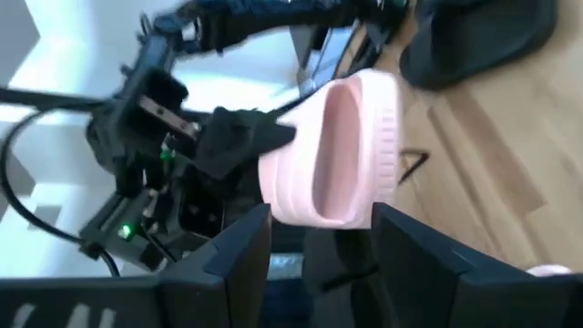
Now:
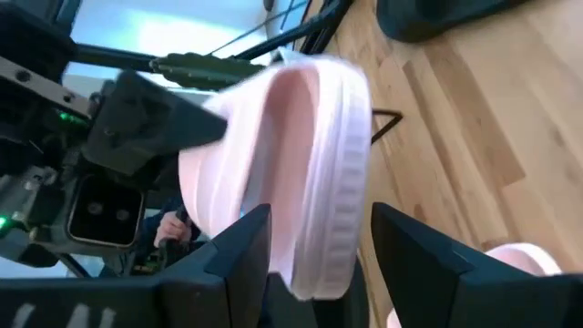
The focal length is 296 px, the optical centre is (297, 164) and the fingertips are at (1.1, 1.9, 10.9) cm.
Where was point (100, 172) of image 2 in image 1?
[197, 183]
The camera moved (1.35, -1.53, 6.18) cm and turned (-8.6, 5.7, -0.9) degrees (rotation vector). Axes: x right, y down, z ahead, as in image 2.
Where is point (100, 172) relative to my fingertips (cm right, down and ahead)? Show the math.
Match in image 1: (197, 183)
Lens distortion: small
Corrected for the turn = (197, 183) rotated by (8.6, -5.7, 0.9) degrees = (163, 136)
Shift in x = 163 - 100 = 63 px
Pixels from centre = 163 - 297 = -134 px
Depth = (focal length * move right - pixels from centre * move ahead) / shift = (296 * 1.35 - (-134) * 6.18) / 63 = (399.6 - (-828.12)) / 63 = 1227.72 / 63 = 19.5 cm
Right of the camera ≈ -13.2 cm
Down from the camera ≈ 0.5 cm
Offset = (right, down, depth) - fingertips = (-13.2, 0.5, 19.5) - (1.1, 1.9, 10.9) = (-14.3, -1.4, 8.6) cm
Would closing now pinch that exact spot? no
